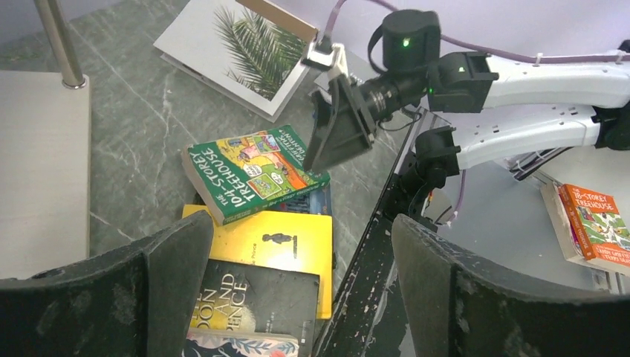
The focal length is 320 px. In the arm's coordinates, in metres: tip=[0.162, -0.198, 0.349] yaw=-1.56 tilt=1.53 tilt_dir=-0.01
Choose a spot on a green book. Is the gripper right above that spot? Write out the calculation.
Green book: at (246, 174)
Spot straight below the gripper: (233, 334)
Offset right in the image ≈ -0.015 m (measured in the arm's xy plane; from this camera angle, the point appears right of the landing spot)
Offset up in the image ≈ 0.215 m
Image right, in the arm's axes = (cos(yaw), sin(yaw)) = (cos(-1.56), sin(-1.56)) = (0.011, -1.000)
Image up, in the arm's axes = (-sin(yaw), cos(yaw)) = (1.000, 0.011)
Move = offset right * image right + offset up * image up = -0.015 * (0.011, -1.000) + 0.215 * (1.000, 0.011) = (0.215, 0.017) m
Goal = tip + move = (0.162, -0.198) + (0.215, 0.017) = (0.377, -0.181) m
Length of the move = sqrt(0.215^2 + 0.017^2) = 0.216 m
Lined up (within 0.02 m)? 0.216 >= 0.02, so no
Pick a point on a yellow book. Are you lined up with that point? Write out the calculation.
Yellow book: at (274, 239)
Spot straight below the gripper: (233, 334)
Offset right in the image ≈ 0.040 m
Offset up in the image ≈ 0.132 m
Image right, in the arm's axes = (cos(yaw), sin(yaw)) = (cos(-1.56), sin(-1.56)) = (0.011, -1.000)
Image up, in the arm's axes = (-sin(yaw), cos(yaw)) = (1.000, 0.011)
Move = offset right * image right + offset up * image up = 0.040 * (0.011, -1.000) + 0.132 * (1.000, 0.011) = (0.132, -0.039) m
Goal = tip + move = (0.162, -0.198) + (0.132, -0.039) = (0.294, -0.237) m
Length of the move = sqrt(0.132^2 + (-0.039)^2) = 0.138 m
Lined up (within 0.02 m)? 0.138 >= 0.02, so no
